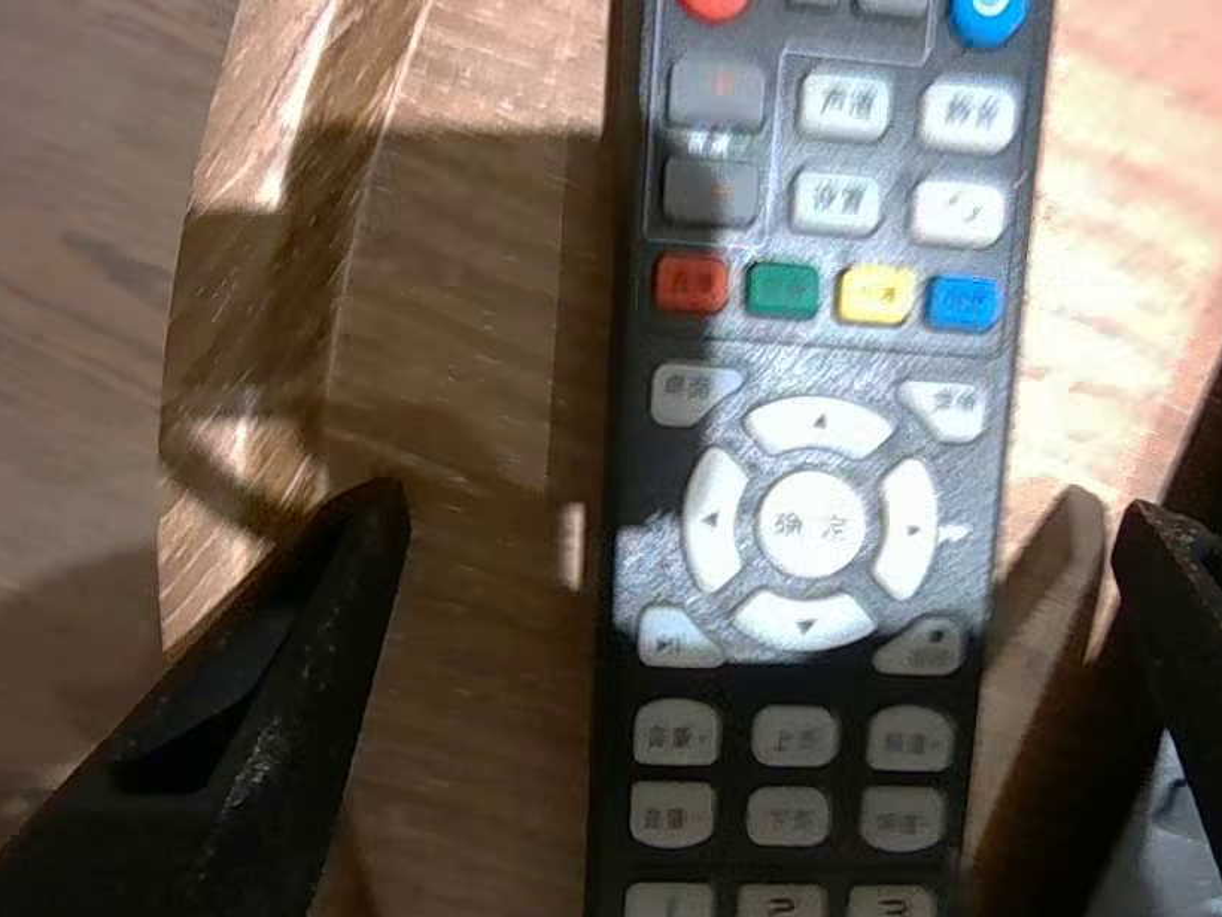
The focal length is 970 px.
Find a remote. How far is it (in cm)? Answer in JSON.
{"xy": [829, 117], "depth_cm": 11.0}
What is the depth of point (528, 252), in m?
0.126
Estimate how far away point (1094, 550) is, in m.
0.137
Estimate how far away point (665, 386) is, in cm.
11.3
